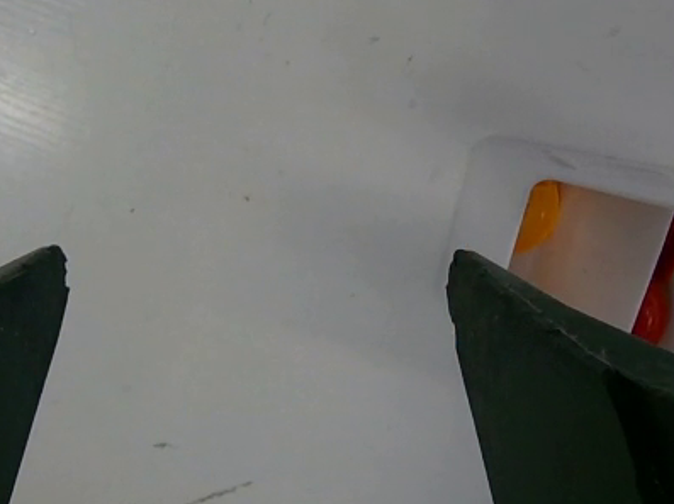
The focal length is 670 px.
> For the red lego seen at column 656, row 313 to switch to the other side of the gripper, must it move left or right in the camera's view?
left
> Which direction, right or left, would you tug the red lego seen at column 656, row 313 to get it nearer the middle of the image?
left
